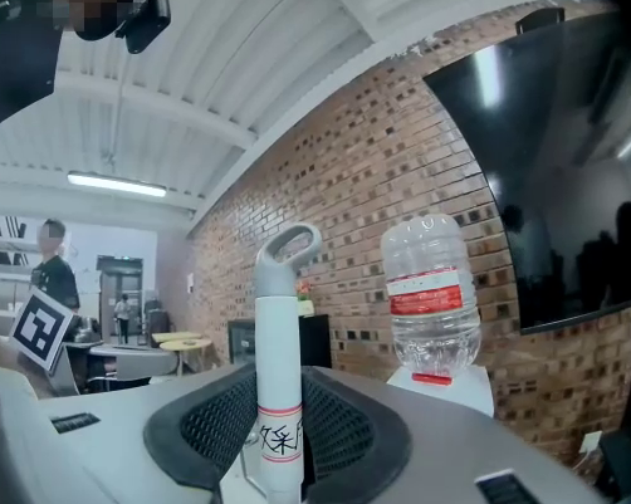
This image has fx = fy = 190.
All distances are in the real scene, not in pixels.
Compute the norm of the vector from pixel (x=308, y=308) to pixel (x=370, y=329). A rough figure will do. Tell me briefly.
Looks like 349 millimeters.
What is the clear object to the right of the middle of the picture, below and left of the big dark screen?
It is a large plastic water bottle with a red and white label.
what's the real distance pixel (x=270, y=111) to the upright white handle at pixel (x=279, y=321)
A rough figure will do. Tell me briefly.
Roughly 2265 millimeters.
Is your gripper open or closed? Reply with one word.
Closed
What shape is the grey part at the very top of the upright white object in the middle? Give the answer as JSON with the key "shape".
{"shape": "loop"}
